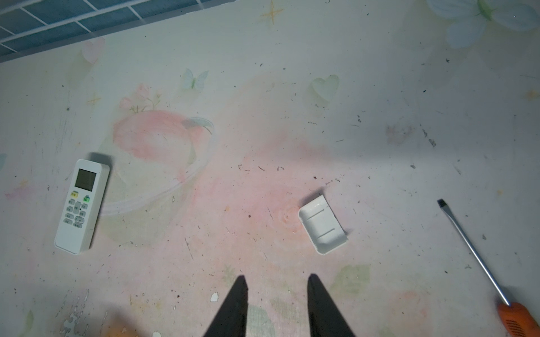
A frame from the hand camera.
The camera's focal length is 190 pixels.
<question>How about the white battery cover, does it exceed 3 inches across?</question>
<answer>no</answer>
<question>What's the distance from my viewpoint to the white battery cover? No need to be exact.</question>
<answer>9 inches</answer>
